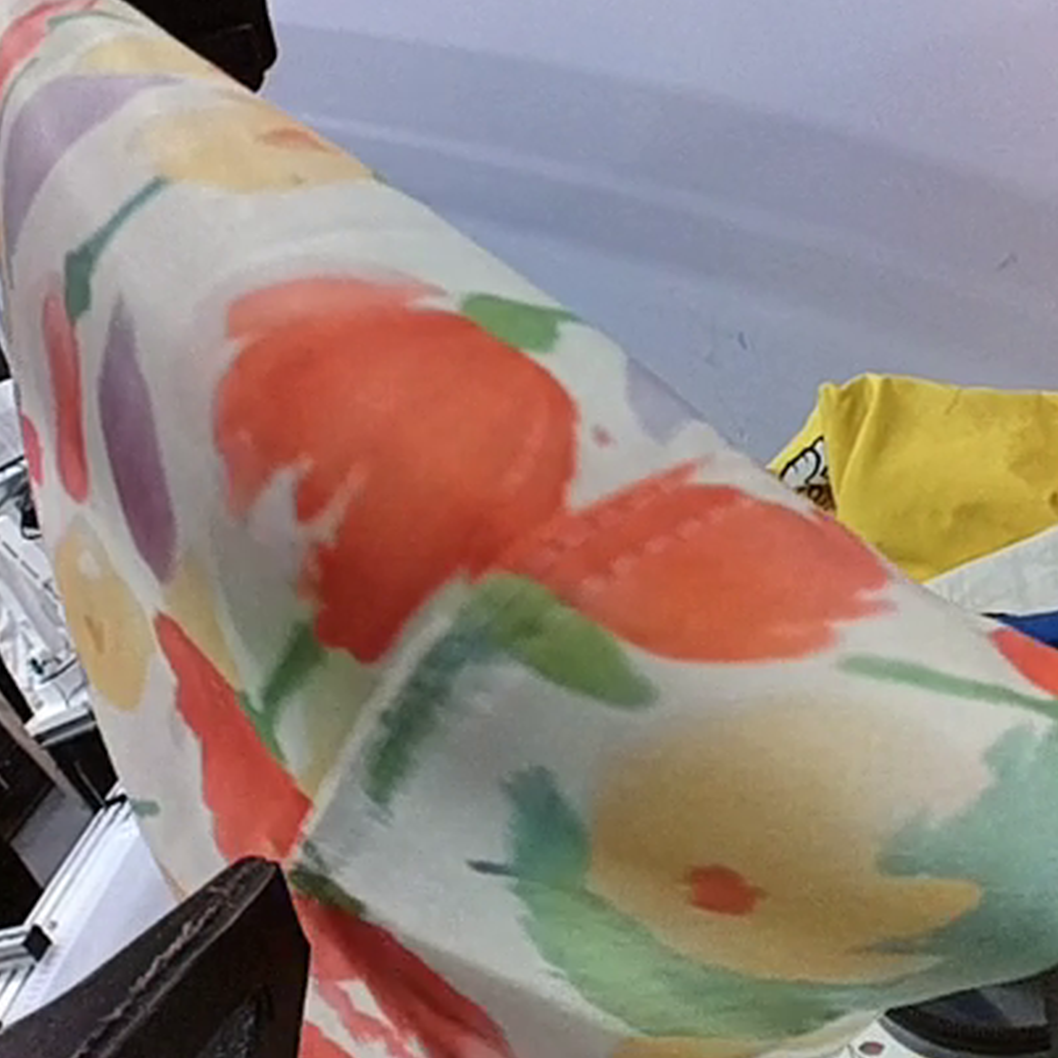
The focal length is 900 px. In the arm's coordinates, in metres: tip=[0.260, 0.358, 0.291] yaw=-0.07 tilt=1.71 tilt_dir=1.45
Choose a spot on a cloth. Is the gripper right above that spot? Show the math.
Cloth: pixel (606, 617)
Where the gripper would land: (672, 912)
Offset right in the picture: about 0.013 m, after correcting for the viewing angle (in raw pixels, the point is left of the landing spot)
Offset up in the picture: about -0.012 m, after correcting for the viewing angle (in raw pixels, the point is above the landing spot)
Picture right, in the arm's axes = (cos(yaw), sin(yaw)) = (cos(-0.07), sin(-0.07)) = (0.998, -0.070)
Picture up, in the arm's axes = (-sin(yaw), cos(yaw)) = (0.070, 0.998)
Move = offset right * picture right + offset up * picture up = 0.013 * (0.998, -0.070) + (-0.012) * (0.070, 0.998) = (0.012, -0.013) m
Target = tip + move = (0.260, 0.358) + (0.012, -0.013) = (0.272, 0.345) m
Length of the move = sqrt(0.012^2 + (-0.013)^2) = 0.018 m
Lined up (within 0.02 m)? 0.018 < 0.02, so yes
